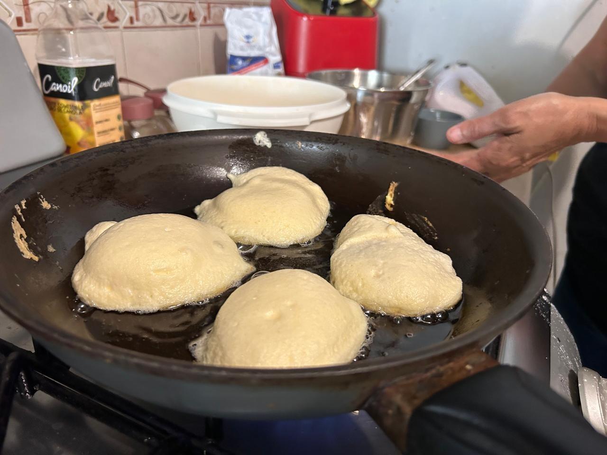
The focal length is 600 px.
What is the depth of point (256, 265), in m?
0.69
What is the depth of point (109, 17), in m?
0.88
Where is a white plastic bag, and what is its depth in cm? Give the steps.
Position in the image: (252, 41)
Edge pixels: (242, 8), (262, 75)
Apparent size = √((262 - 242)² + (75 - 8)²) = 70 px
True size ≈ 12.0 cm
Depth = focal length · true size / apparent size = 600 · 12.0 / 70 = 102.9 cm
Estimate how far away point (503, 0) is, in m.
1.15
